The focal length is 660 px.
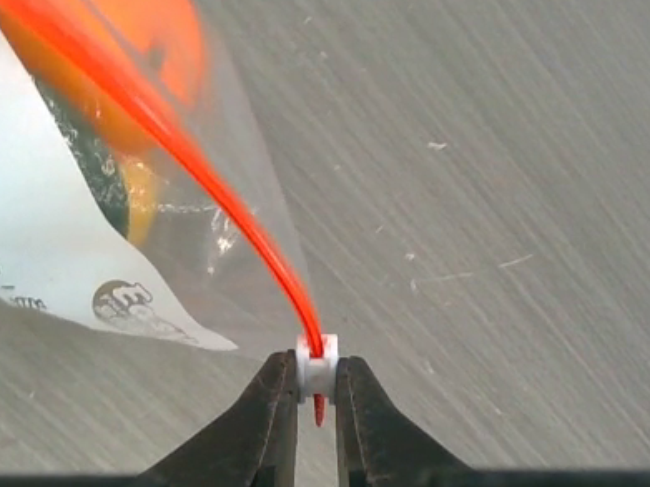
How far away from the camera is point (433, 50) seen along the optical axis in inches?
16.36

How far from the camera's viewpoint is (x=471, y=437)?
1.296 feet

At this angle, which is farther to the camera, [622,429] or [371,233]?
[622,429]

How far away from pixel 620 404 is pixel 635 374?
26 mm

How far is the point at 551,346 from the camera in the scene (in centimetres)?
43.0

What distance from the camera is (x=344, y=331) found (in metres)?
0.37

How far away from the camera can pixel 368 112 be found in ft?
1.28

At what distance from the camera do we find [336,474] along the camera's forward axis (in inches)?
13.95

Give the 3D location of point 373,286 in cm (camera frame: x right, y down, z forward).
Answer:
(2.8, 2.5, 37.8)

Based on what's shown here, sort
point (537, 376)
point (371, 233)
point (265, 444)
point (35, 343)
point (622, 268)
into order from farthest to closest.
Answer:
point (622, 268), point (537, 376), point (371, 233), point (35, 343), point (265, 444)

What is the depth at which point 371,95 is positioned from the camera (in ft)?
1.29

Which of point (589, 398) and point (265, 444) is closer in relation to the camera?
point (265, 444)

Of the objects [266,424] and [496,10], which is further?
[496,10]

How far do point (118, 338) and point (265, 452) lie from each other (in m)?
0.25

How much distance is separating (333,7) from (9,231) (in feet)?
0.92

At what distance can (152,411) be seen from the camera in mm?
317

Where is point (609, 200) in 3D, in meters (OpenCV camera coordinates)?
(0.203, -0.031, 0.468)

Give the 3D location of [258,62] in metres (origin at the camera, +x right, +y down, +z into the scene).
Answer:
(-0.036, -0.098, 0.364)

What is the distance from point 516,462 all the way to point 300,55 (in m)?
0.28

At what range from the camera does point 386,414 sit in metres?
0.10

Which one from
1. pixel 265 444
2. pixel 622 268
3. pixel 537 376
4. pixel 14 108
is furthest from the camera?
pixel 622 268

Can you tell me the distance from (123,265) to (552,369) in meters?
0.34

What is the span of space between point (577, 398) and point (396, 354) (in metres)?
0.15
